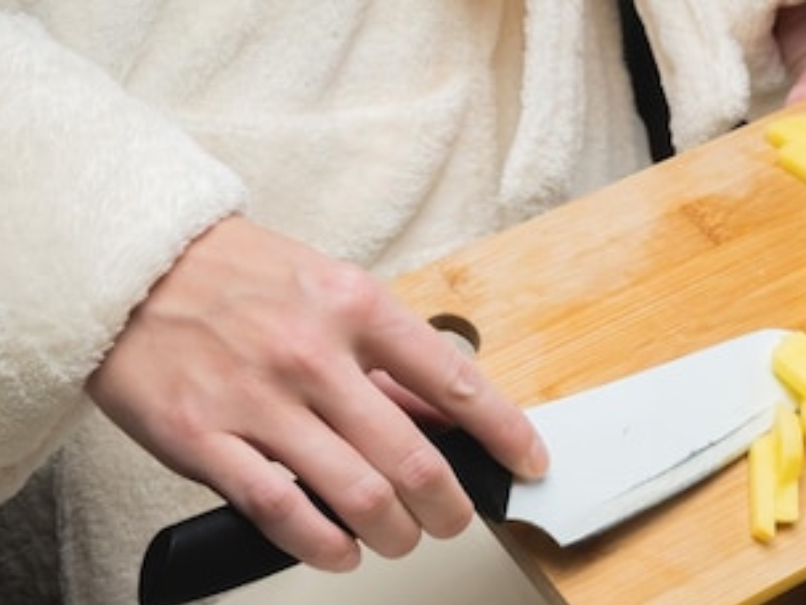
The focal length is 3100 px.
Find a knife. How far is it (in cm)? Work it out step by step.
Location: (579, 484)
Edges: (139, 585), (786, 388)
Size in pixels = sqrt((786 - 139)^2 + (585 - 388)^2) = 676 px
Physical size: about 26.6 cm
Depth = focal length * physical size / size in pixels = 3100 * 26.6 / 676 = 122.0 cm
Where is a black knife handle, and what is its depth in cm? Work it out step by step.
Location: (258, 558)
Edges: (139, 579), (502, 465)
Size in pixels = sqrt((502 - 139)^2 + (579 - 465)^2) = 380 px
Physical size: about 14.2 cm
Depth = focal length * physical size / size in pixels = 3100 * 14.2 / 380 = 115.8 cm
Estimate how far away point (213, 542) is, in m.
1.154
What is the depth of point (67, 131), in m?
1.178
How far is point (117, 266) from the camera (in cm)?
115.0
